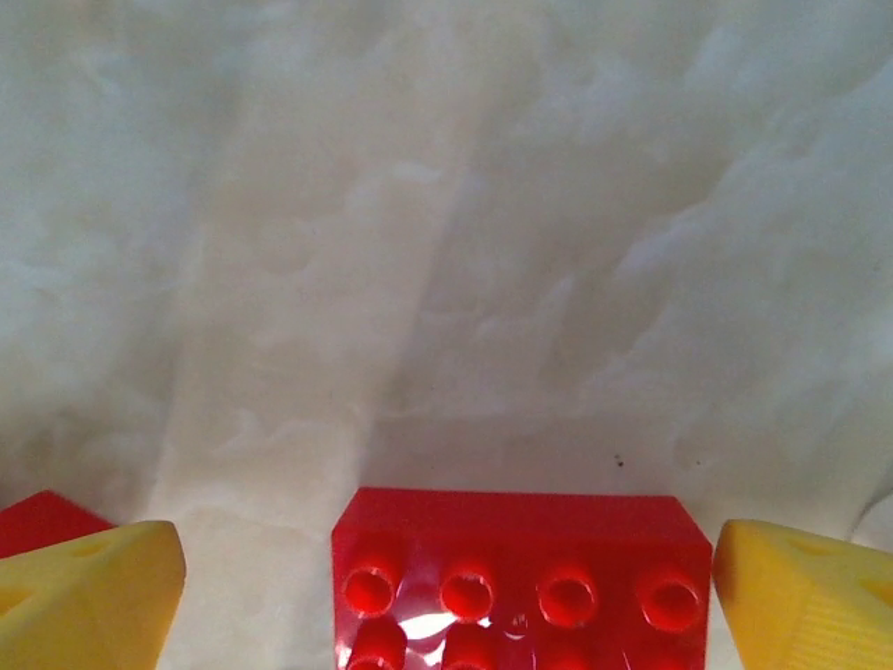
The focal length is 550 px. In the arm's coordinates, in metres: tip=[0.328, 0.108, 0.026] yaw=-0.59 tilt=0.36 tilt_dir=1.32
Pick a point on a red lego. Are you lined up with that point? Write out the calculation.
Red lego: at (516, 552)
Where the gripper would land: (450, 548)
Error right in the picture ≈ 0.011 m
Error up in the picture ≈ 0.000 m
Picture right, in the arm's axes = (cos(yaw), sin(yaw)) = (cos(-0.59), sin(-0.59)) = (0.831, -0.556)
Picture up, in the arm's axes = (-sin(yaw), cos(yaw)) = (0.556, 0.831)
Move = error right × picture right + error up × picture up = 0.011 × (0.831, -0.556) + 0.000 × (0.556, 0.831) = (0.009, -0.006) m
New position = tip + move = (0.328, 0.108) + (0.009, -0.006) = (0.337, 0.102) m
Distance to move = √(0.009² + (-0.006)²) = 0.011 m
Lined up (within 0.02 m)? 0.011 < 0.02, so yes
